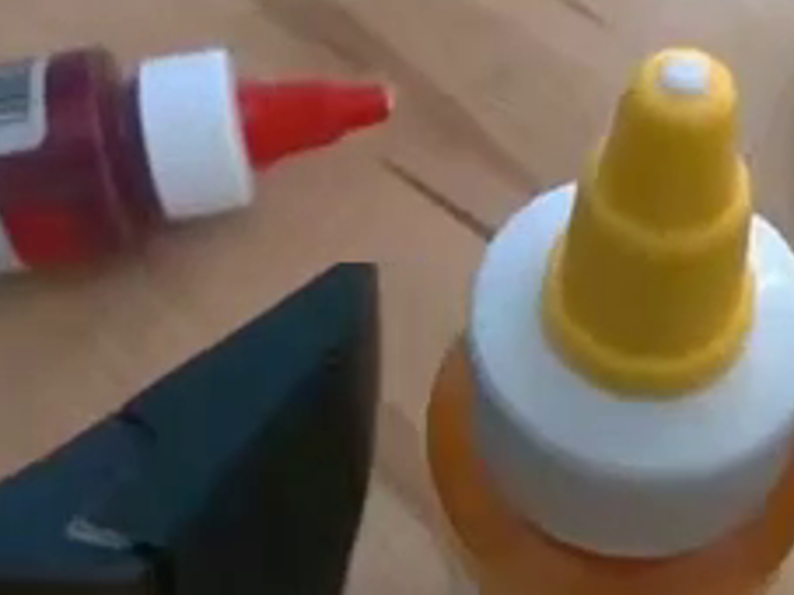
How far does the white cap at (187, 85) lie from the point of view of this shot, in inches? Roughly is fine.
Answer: 7 inches
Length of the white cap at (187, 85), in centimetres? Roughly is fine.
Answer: 3 centimetres
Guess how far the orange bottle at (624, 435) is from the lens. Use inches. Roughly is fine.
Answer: 3 inches
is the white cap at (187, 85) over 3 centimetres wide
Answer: nope
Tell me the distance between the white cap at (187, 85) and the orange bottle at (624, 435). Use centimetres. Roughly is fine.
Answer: 13 centimetres
